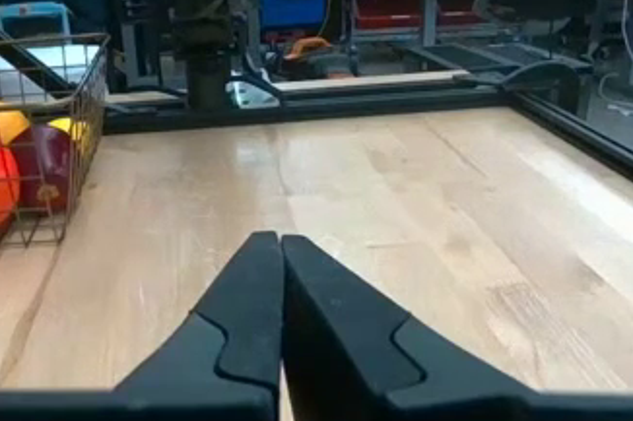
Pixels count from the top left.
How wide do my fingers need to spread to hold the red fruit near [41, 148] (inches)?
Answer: Somewhere near 1.7 in.
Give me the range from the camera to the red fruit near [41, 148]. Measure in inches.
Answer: 21.1 in.
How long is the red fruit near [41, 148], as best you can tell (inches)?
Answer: 3.0 in, roughly.
